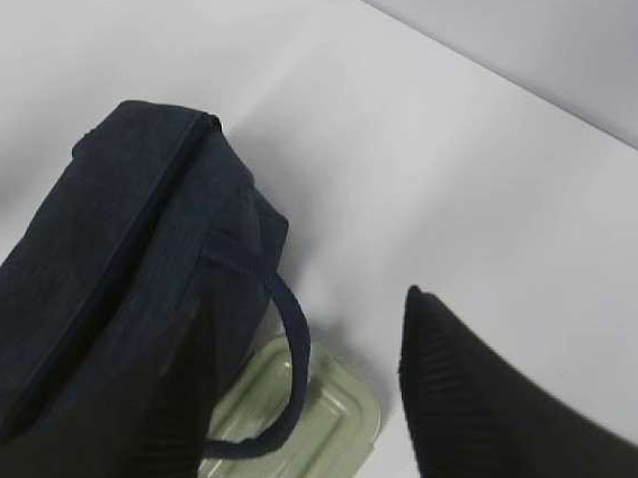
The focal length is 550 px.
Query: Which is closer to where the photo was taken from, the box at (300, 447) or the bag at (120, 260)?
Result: bag
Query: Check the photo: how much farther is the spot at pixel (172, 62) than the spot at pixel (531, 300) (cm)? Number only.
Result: 9.6
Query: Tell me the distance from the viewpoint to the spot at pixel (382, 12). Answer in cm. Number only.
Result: 53.8
